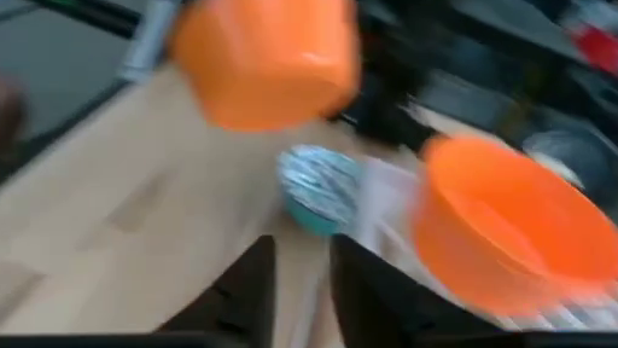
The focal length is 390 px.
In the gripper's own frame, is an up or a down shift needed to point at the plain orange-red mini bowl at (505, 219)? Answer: Down.
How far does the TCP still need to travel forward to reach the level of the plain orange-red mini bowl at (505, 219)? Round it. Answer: 15 cm.
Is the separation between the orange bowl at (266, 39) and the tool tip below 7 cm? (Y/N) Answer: N.
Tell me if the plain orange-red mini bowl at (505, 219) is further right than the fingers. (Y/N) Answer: Y.
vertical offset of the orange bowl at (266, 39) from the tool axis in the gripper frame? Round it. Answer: 6 cm up.
